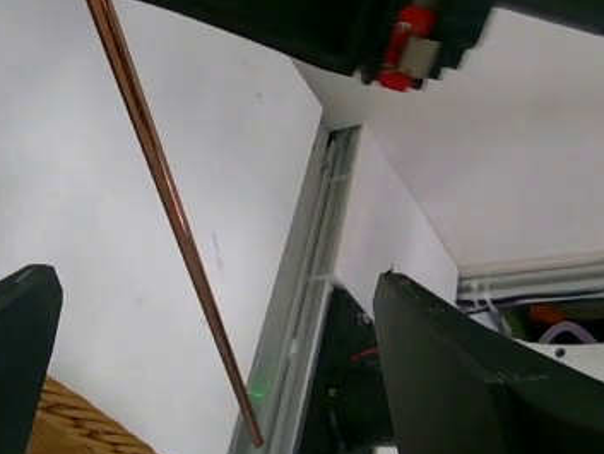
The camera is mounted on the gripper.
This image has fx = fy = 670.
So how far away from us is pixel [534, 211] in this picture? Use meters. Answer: About 0.766 m.
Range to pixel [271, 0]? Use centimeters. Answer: The camera is 17.3 cm from pixel [271, 0].
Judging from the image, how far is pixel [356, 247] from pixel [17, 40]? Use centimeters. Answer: Approximately 37.9 cm.
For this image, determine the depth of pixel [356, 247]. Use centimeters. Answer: Depth: 65.0 cm.
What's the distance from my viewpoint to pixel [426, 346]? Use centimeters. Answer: Pixel [426, 346] sits about 11.0 cm away.
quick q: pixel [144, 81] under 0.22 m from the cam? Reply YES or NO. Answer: NO
